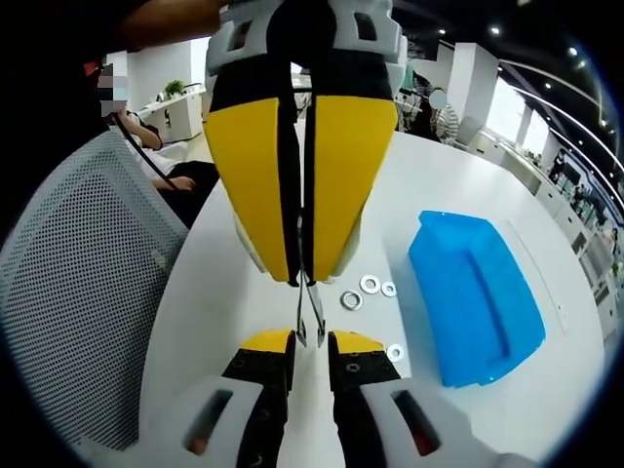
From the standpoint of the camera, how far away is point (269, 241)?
0.049 metres

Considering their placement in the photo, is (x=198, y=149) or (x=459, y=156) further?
(x=198, y=149)

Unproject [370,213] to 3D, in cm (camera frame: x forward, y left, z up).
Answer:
(25.6, -7.4, 3.3)

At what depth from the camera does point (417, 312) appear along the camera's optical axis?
16.2 centimetres

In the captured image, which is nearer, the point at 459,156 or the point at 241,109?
the point at 241,109

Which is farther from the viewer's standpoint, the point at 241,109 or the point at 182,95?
the point at 182,95

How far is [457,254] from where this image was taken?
0.211 metres

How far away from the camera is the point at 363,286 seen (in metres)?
0.178

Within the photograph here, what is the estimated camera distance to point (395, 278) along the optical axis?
0.615ft

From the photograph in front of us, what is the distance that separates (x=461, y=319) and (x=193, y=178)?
85.5cm

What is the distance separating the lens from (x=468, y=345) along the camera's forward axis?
9.6cm

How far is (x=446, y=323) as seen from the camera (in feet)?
0.424

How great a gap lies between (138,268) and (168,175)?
2.304 ft

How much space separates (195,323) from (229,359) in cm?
4.3

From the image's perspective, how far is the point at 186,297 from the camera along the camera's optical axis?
0.153 metres

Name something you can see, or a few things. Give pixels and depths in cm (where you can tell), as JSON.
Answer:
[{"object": "container", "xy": [477, 292], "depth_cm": 17.4}, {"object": "tweezers", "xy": [318, 304]}, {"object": "washers", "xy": [369, 284], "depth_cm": 18.1}]

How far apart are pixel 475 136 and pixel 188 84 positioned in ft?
15.778

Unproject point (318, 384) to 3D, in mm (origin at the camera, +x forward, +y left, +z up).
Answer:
(118, -4, -102)
